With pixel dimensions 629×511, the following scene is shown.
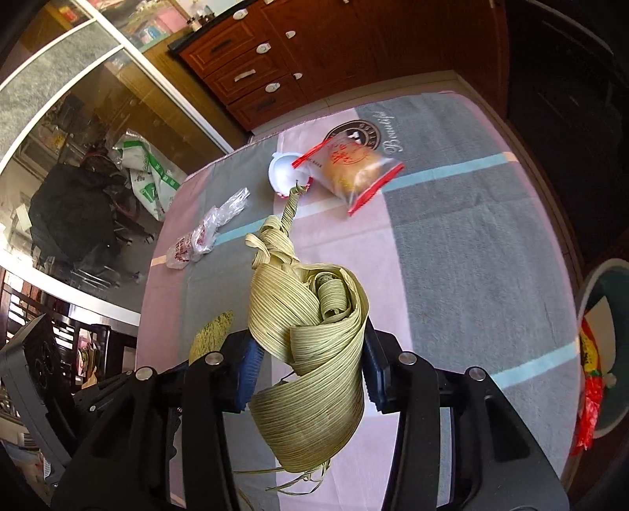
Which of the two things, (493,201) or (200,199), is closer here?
(493,201)

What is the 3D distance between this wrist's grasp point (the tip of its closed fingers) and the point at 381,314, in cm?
8.9

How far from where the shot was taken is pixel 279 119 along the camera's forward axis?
1.22 metres

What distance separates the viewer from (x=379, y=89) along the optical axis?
1.00 m

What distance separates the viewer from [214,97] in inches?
42.62

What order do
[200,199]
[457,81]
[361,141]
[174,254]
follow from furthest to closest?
[457,81] → [200,199] → [174,254] → [361,141]

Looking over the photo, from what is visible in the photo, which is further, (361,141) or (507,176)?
(361,141)

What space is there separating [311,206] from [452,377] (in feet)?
0.77

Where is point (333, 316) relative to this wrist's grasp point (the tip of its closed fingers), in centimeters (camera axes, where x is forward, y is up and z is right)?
(-3.2, 1.1, 0.8)

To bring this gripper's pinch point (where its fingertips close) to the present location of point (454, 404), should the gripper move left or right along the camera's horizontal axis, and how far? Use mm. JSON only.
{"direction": "right", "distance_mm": 47}

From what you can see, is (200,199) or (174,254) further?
(200,199)

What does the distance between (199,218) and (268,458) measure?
354 mm

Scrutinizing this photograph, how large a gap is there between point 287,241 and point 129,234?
2.02m

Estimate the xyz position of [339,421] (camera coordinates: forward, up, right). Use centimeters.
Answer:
(7.7, -6.5, 1.1)

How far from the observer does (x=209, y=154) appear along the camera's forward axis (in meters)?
1.04

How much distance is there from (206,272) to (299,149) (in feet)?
0.71

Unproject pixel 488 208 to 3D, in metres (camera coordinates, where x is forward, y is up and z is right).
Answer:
(0.183, 0.043, 0.168)

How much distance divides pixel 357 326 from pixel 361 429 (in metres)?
0.14

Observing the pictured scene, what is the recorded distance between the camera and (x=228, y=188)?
1.175 ft

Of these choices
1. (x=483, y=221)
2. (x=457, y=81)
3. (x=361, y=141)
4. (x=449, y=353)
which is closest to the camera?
(x=449, y=353)

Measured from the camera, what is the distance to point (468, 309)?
0.537 feet

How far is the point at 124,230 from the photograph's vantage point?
1.46 meters

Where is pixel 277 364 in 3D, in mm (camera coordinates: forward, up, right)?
(214, -106, -32)

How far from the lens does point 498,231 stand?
6.75 inches

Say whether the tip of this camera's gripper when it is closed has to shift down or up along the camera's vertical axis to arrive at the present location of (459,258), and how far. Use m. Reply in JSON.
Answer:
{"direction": "up", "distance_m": 0.032}

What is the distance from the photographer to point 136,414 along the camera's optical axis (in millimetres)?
44

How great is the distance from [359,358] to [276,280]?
0.157 feet
